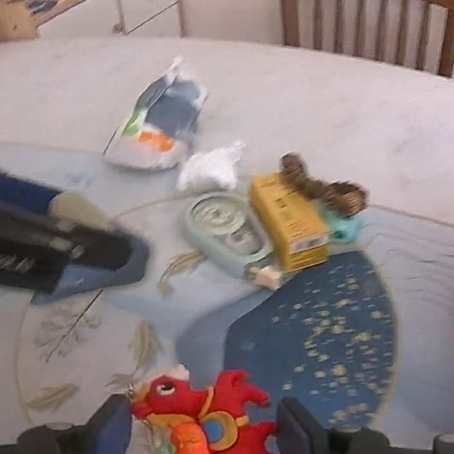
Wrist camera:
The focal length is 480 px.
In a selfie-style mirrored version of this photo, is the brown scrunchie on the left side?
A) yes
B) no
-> A
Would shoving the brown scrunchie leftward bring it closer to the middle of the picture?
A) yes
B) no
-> A
